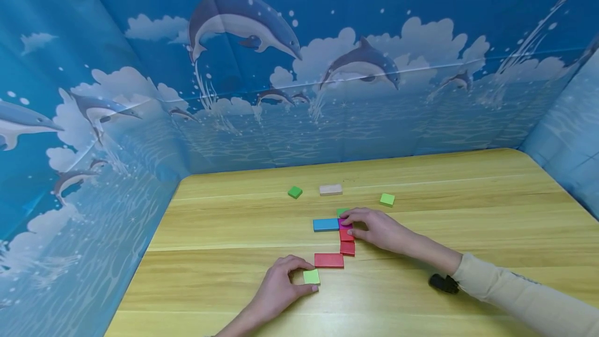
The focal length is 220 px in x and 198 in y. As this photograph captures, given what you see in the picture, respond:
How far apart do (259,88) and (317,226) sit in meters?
0.365

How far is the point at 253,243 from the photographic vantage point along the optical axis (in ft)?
1.759

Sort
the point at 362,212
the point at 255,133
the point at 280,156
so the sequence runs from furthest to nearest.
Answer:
the point at 280,156 > the point at 255,133 > the point at 362,212

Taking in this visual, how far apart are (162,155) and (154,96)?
196 mm

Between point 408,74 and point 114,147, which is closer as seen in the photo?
point 408,74

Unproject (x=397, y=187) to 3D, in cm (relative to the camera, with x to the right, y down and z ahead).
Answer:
(27.3, 5.5, 57.5)

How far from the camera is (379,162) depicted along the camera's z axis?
642mm

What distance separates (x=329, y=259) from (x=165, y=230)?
45.1cm

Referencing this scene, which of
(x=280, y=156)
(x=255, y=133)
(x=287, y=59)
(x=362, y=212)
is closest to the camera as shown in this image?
(x=287, y=59)

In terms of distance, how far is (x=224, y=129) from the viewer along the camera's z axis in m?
0.561

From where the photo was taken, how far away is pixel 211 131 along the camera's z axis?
56.8 centimetres

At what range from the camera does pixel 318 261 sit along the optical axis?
47.7 cm

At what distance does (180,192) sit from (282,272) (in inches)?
17.99

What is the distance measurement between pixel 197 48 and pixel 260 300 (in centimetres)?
50.2

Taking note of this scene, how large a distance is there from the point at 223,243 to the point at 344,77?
1.638 feet

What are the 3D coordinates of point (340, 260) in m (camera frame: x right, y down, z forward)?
(0.104, 0.217, 0.471)

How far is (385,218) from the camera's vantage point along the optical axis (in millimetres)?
439

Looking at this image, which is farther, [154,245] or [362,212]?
[154,245]

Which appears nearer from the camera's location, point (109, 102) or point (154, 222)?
point (109, 102)

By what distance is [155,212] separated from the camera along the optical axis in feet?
2.011

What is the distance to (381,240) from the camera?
41.7 cm

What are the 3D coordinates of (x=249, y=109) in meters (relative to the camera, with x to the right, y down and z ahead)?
(-0.094, -0.146, 0.501)

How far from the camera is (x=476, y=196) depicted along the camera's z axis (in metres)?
0.529
